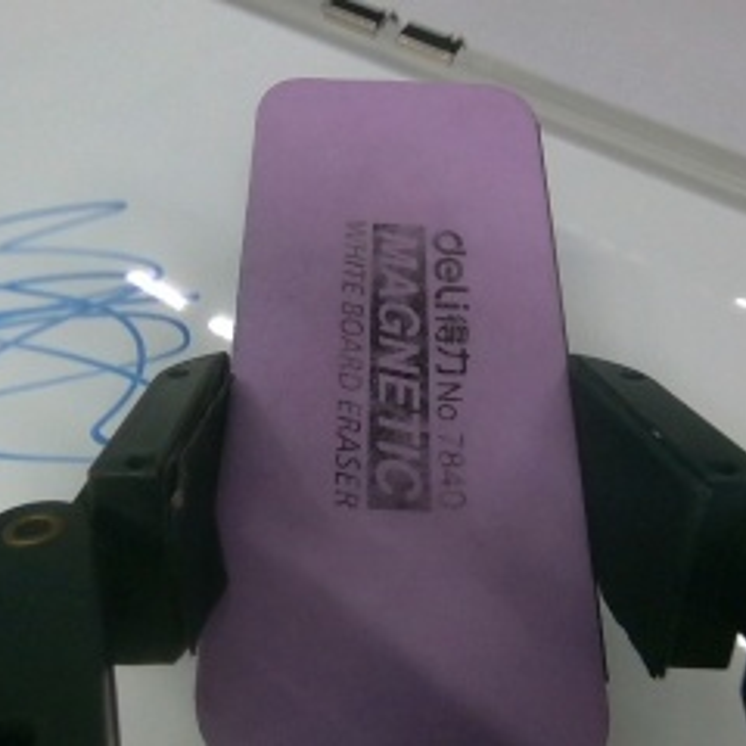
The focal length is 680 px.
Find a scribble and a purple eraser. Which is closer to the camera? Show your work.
Scribble: at (7, 284), depth: about 16.4 cm
Purple eraser: at (405, 623), depth: about 8.0 cm
Depths: 8.0 < 16.4
Answer: purple eraser
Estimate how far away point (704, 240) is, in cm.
16.6
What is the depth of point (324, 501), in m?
0.085
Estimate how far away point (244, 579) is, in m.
0.083
